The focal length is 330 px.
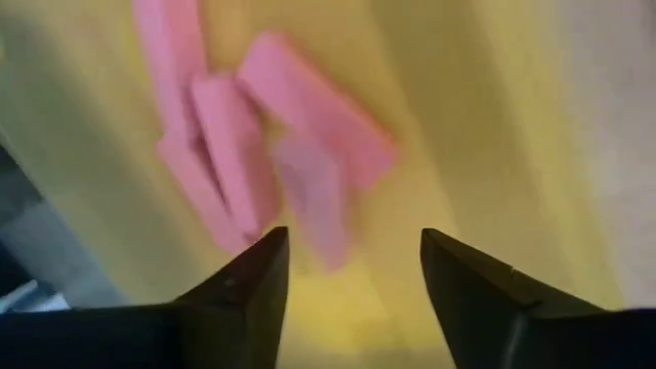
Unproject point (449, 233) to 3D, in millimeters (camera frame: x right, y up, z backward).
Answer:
(53, -22, -154)

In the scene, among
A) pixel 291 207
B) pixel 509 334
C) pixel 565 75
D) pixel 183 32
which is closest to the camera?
pixel 509 334

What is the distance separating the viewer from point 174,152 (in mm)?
174

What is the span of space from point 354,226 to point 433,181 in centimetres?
4.7

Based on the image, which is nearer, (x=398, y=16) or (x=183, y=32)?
(x=398, y=16)

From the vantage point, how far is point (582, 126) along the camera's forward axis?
0.12 m

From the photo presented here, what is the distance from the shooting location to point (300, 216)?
0.555 ft

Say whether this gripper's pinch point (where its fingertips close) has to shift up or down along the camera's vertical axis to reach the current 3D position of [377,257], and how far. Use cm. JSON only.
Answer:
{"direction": "down", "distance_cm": 2.0}

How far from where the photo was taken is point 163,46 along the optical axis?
147 mm

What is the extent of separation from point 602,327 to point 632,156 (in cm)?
10.3

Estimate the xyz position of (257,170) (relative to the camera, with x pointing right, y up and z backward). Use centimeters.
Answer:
(-3.8, 0.7, -16.6)

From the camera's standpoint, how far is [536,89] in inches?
4.70

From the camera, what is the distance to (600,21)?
105 millimetres

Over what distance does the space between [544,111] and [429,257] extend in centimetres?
7.3

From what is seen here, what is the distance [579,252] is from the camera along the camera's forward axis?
0.14 meters

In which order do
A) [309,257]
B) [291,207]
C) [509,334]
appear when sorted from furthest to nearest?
[309,257] > [291,207] > [509,334]

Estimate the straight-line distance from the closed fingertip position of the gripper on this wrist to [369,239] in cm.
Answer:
6.3

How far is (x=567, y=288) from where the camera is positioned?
5.76 inches

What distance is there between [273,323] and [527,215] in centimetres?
11.5

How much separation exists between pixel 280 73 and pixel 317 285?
0.13 m

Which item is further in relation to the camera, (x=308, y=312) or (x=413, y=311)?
(x=308, y=312)

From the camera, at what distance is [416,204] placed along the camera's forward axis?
0.15 meters

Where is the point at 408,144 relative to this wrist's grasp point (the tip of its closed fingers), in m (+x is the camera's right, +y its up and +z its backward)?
(0.021, 0.036, -0.034)

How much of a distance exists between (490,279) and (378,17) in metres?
0.10

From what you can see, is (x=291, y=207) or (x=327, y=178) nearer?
(x=327, y=178)

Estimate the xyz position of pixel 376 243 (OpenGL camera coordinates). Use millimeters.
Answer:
(21, -30, -171)

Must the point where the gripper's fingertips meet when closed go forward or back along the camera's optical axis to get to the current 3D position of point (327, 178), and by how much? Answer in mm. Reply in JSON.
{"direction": "forward", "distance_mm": 40}
